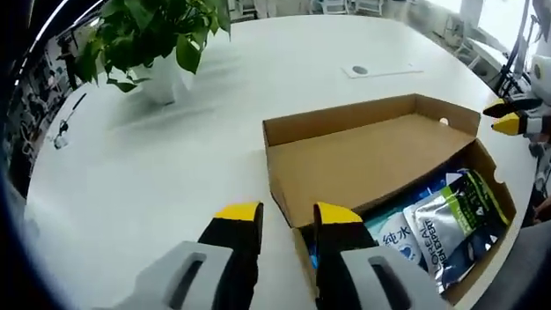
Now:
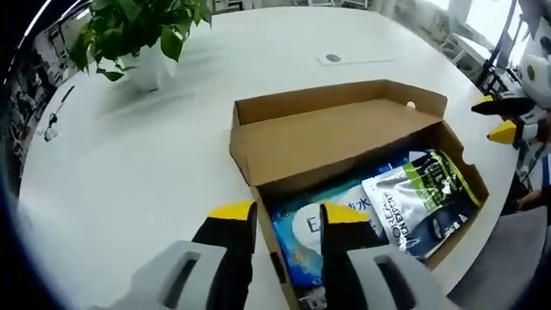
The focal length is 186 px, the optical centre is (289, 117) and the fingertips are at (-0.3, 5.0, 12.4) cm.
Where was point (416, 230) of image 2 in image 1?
[453, 256]
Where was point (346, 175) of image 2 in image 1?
[388, 203]
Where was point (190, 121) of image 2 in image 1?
[210, 139]
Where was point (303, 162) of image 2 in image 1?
[341, 189]
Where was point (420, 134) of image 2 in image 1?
[456, 154]
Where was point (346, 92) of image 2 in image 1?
[378, 109]
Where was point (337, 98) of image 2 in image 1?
[370, 115]
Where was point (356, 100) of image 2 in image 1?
[388, 117]
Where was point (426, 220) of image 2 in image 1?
[462, 245]
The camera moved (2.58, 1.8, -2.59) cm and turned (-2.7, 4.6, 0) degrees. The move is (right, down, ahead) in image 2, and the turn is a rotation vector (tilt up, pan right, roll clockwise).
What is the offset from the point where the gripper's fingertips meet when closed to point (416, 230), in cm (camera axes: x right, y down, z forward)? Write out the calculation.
Match in image 1: (453, 256)
Lens distortion: too large to triangulate
Depth ≈ 13.7 cm
Right of the camera ≈ 13.8 cm
Down from the camera ≈ 12.2 cm
Offset = (right, down, depth) - fingertips = (13.8, 12.2, 13.7) - (-0.3, 5.0, 12.4) = (14.1, 7.2, 1.3) cm
Between the fingers? no
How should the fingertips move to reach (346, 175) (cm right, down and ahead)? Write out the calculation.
Match in image 1: (388, 203)
Lens distortion: too large to triangulate
Depth ≈ 20.7 cm
Right of the camera ≈ 6.8 cm
Down from the camera ≈ 6.9 cm
Offset = (right, down, depth) - fingertips = (6.8, 6.9, 20.7) - (-0.3, 5.0, 12.4) = (7.1, 1.9, 8.3) cm
Between the fingers? no
